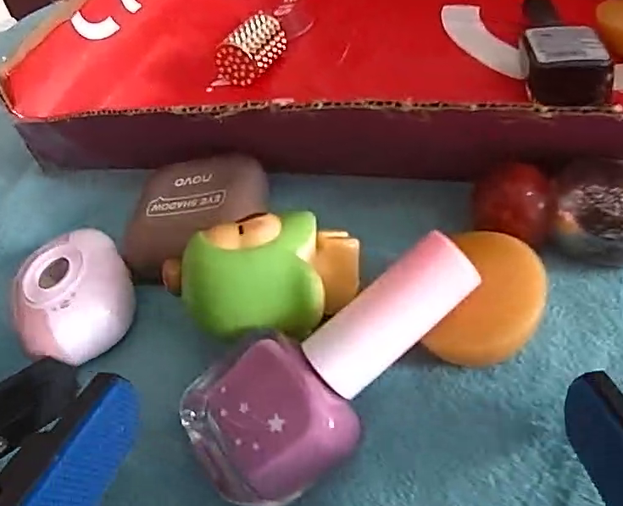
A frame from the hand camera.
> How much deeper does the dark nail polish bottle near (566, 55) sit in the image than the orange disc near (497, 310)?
4.9 centimetres behind.
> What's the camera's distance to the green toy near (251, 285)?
It's about 12.5 centimetres away.
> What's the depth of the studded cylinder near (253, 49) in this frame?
About 23.1 centimetres.
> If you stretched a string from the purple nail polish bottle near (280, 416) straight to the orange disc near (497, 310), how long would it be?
5.6 centimetres
